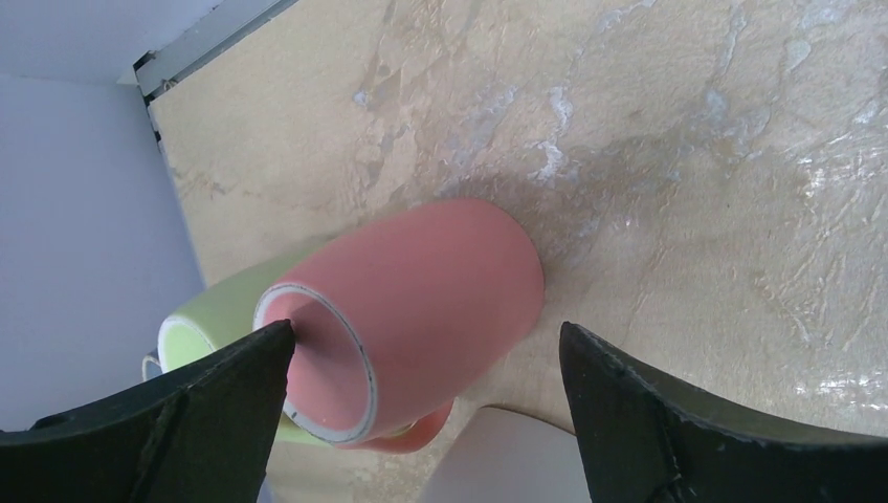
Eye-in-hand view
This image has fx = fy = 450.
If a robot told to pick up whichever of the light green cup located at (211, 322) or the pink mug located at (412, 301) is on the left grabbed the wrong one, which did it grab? The pink mug
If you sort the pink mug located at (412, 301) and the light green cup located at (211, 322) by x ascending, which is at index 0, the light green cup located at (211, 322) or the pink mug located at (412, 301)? The light green cup
